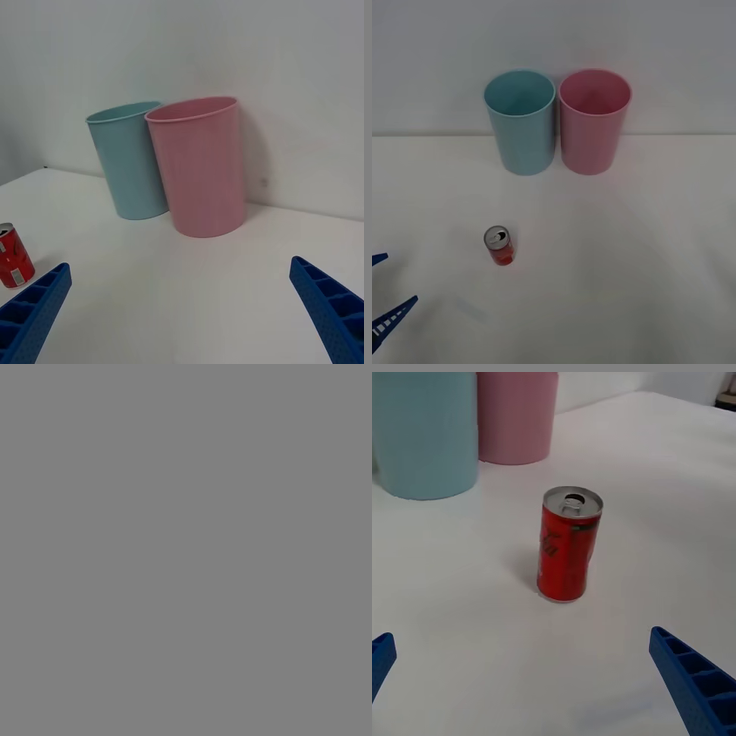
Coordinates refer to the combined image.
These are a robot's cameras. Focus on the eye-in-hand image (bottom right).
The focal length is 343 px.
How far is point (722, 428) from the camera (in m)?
0.764
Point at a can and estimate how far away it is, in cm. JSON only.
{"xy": [569, 544], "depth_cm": 29.2}
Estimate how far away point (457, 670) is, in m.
0.275
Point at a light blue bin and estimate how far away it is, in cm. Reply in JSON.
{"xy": [413, 403], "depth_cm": 40.3}
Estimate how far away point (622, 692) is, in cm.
26.1
